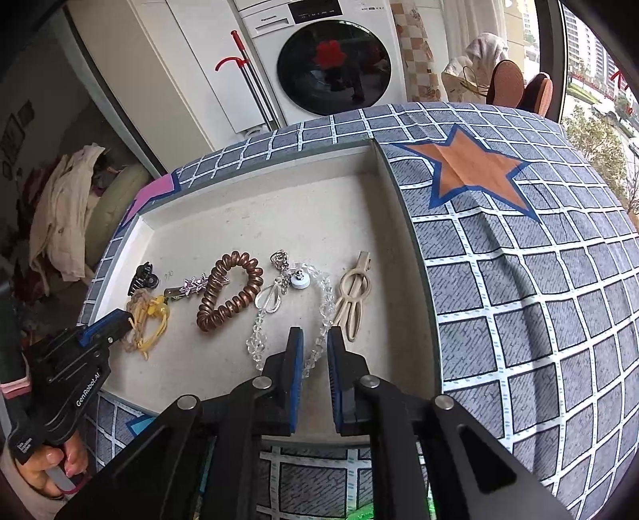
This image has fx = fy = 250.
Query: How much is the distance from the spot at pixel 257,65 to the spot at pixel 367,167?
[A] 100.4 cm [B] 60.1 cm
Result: [A] 100.4 cm
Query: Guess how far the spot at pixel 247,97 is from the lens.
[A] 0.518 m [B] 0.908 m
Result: [B] 0.908 m
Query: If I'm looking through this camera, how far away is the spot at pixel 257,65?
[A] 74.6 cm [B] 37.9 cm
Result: [A] 74.6 cm
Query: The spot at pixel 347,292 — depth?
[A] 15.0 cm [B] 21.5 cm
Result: [A] 15.0 cm
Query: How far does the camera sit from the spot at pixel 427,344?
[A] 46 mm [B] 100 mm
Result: [B] 100 mm
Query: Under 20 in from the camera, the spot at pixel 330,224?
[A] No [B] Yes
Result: [B] Yes
